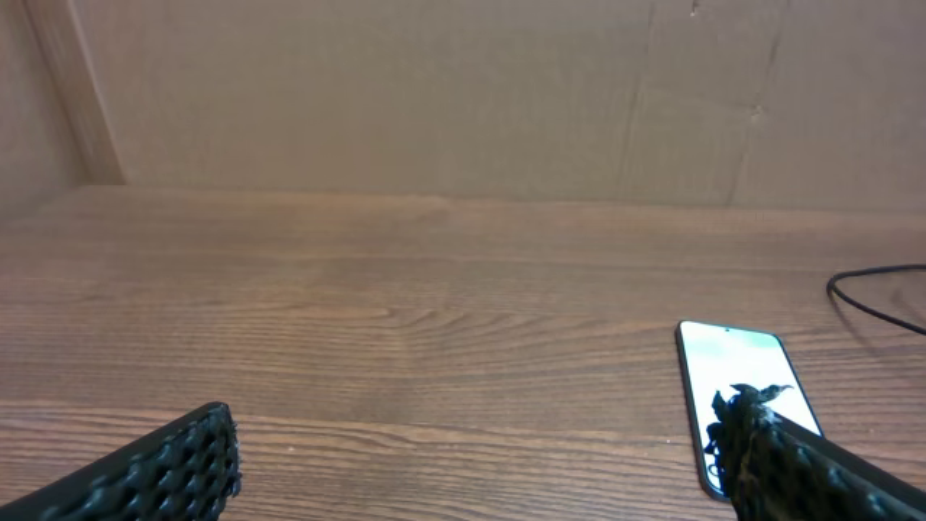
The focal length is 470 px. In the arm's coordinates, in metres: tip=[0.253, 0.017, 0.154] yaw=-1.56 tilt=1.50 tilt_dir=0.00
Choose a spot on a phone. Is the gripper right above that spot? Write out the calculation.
Phone: at (728, 355)
Where the gripper would land: below the image
Error right in the image ≈ 0.203 m
Error up in the image ≈ 0.200 m
Image right, in the arm's axes = (cos(yaw), sin(yaw)) = (cos(-1.56), sin(-1.56)) = (0.011, -1.000)
Image up, in the arm's axes = (-sin(yaw), cos(yaw)) = (1.000, 0.011)
Move = error right × image right + error up × image up = 0.203 × (0.011, -1.000) + 0.200 × (1.000, 0.011) = (0.202, -0.201) m
Target = tip + move = (0.253, 0.017) + (0.202, -0.201) = (0.455, -0.184) m
Distance to move = √(0.202² + (-0.201)²) = 0.285 m
Lined up (within 0.02 m)? 0.285 ≥ 0.02, so no
